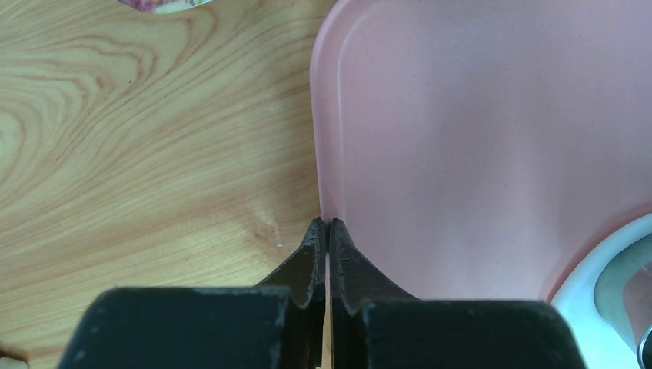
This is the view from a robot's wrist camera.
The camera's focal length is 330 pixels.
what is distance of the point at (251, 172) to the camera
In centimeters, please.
Approximately 14.8 cm.
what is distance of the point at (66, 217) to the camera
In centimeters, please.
Approximately 16.4 cm.
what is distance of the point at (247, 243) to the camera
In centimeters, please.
Approximately 16.6 cm.
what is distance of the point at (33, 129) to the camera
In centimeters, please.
Approximately 14.4 cm.
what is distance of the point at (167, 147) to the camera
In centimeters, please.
Approximately 14.5 cm.
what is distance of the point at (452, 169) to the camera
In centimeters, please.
Approximately 14.1 cm.
